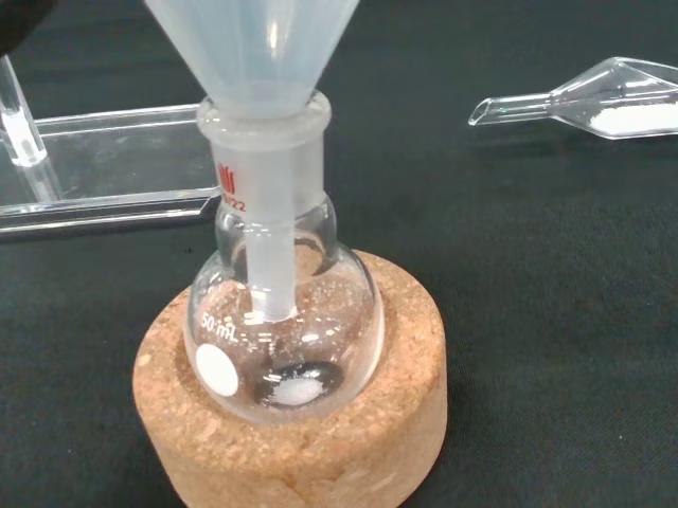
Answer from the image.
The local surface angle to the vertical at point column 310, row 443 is 87 deg.
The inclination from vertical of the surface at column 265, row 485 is 0 deg.
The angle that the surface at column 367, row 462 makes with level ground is 87 deg.
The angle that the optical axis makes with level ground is 36 deg.
